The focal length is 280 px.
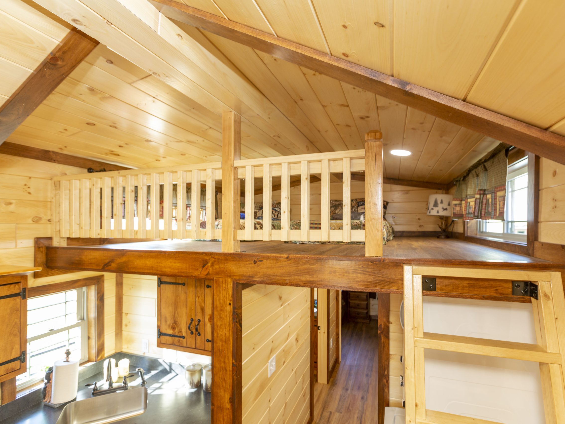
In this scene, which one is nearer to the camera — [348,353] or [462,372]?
[462,372]

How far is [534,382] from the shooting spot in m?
1.50

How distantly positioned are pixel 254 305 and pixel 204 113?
1.44 m

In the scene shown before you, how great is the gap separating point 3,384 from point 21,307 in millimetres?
669

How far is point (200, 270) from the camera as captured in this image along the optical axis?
1723mm

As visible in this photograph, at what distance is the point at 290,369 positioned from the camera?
2.74 m

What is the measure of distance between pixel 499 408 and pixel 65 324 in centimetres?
365

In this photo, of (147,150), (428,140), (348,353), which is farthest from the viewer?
(348,353)

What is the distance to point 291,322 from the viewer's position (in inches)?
111

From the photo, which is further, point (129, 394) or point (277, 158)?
point (129, 394)

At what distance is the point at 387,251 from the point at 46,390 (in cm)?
291

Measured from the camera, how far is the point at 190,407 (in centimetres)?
238

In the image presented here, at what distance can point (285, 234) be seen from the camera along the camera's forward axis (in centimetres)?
154

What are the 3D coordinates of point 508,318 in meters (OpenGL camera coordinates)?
(1.35, -0.63, -1.61)

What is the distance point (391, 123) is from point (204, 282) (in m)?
1.88

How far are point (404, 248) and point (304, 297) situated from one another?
1.54 m

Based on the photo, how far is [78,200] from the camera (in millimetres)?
2343

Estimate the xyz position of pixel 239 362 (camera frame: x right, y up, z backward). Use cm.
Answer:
(-25, -89, -167)

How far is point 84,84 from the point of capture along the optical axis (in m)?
1.67

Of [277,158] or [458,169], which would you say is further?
[458,169]

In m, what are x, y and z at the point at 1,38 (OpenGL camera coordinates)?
(-1.19, 0.73, -1.24)

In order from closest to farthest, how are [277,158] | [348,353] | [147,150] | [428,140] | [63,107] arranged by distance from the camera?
[277,158]
[63,107]
[428,140]
[147,150]
[348,353]

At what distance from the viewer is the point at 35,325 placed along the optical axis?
2617mm
